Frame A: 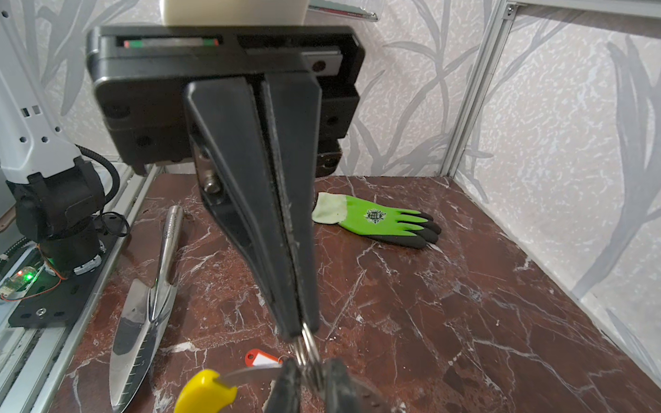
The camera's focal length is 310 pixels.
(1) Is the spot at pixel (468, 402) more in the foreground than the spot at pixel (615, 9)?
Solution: Yes.
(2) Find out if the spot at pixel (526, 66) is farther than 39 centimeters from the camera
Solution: Yes.
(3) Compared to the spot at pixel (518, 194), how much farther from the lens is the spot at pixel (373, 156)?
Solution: 13.5 centimeters.
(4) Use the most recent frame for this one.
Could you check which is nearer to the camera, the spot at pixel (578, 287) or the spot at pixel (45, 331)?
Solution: The spot at pixel (45, 331).
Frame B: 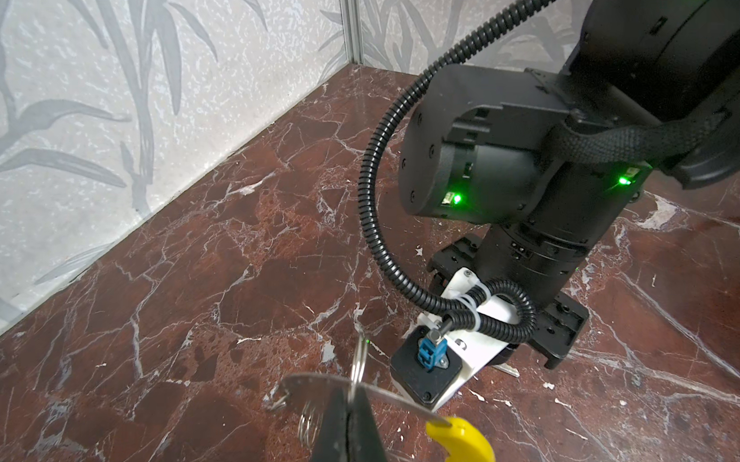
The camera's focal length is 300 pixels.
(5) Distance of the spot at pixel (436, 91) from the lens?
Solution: 15.0 centimeters.
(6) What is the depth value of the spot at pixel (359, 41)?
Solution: 76.8 centimeters.
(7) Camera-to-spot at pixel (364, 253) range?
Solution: 38.5 centimeters.
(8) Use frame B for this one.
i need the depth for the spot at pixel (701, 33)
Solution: 12.1 centimeters.
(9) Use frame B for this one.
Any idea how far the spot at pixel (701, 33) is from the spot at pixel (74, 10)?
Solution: 56.5 centimeters.
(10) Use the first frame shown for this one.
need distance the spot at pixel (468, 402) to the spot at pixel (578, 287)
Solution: 33.3 centimeters.
